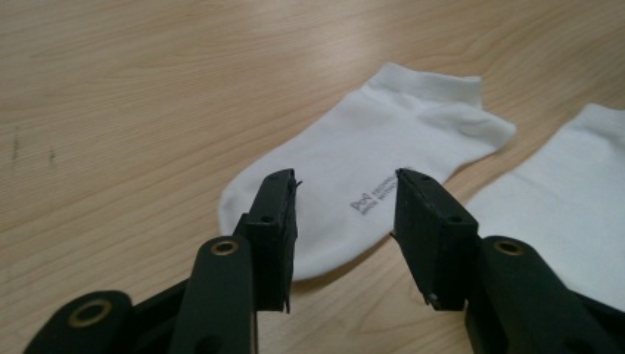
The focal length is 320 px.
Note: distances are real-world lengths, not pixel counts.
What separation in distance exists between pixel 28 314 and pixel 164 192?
0.258ft

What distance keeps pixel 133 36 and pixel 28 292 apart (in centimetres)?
20.6

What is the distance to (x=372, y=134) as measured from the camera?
0.193 m

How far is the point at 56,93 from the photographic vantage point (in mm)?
227

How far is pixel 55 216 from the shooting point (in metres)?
0.172

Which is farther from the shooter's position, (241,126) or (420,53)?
(420,53)

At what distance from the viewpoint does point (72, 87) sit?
0.229 meters

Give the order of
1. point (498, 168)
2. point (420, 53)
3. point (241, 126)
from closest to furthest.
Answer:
point (498, 168) < point (241, 126) < point (420, 53)

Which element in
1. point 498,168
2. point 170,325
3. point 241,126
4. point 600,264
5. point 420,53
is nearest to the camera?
point 170,325

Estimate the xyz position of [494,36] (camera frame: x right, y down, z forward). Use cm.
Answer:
(14.5, -11.2, 25.3)

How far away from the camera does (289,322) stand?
14.1 cm

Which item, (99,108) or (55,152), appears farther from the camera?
(99,108)

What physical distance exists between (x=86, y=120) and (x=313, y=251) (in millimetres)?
179

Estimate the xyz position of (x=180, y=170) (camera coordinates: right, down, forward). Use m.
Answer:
(-0.078, -0.004, 0.187)

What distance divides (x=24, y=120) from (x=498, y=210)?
0.297 m

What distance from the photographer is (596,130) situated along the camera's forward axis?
0.198 m

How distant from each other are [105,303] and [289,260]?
0.042m

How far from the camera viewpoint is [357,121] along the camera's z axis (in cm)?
19.7

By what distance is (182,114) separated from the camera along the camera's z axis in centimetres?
21.3

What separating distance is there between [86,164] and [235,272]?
0.178m

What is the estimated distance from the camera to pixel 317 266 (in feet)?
0.479

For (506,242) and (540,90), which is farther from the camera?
(540,90)

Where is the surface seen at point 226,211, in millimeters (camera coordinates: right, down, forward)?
(-44, 17, 162)
